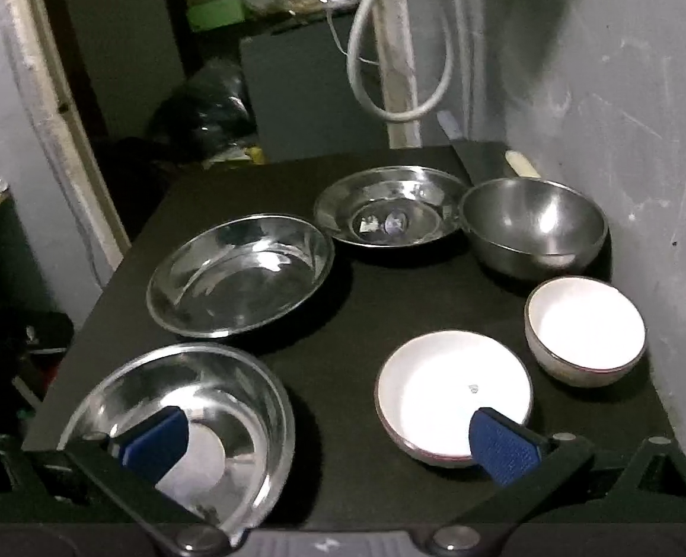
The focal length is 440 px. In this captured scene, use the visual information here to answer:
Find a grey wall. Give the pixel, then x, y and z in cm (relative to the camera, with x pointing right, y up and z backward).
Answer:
(679, 129), at (19.8, 9.1, -19.2)

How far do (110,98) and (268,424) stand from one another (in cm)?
173.7

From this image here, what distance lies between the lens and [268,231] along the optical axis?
41.4cm

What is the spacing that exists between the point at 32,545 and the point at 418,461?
0.725 feet

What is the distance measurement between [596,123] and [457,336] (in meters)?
0.216

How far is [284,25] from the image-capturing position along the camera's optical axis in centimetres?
107.7

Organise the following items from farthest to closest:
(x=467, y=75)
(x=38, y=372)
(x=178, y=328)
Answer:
(x=38, y=372)
(x=467, y=75)
(x=178, y=328)

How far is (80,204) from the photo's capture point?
2.941 ft

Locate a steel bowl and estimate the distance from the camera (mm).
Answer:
[533, 224], 352 mm

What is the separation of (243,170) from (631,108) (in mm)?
487

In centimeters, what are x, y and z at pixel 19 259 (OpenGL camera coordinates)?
(-88.3, 6.8, -96.8)

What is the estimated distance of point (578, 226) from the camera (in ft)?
1.059

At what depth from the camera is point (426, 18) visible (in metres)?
0.661

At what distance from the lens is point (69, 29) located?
2.472 feet

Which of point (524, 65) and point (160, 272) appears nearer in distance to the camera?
point (160, 272)

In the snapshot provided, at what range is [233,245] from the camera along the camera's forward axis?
1.363ft

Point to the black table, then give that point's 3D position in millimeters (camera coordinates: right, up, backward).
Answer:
[353,320], at (8, -32, -332)

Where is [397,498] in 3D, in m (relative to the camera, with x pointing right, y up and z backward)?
(0.030, -0.119, -0.216)

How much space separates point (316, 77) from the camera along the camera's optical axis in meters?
1.087

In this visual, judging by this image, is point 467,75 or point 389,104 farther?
point 389,104
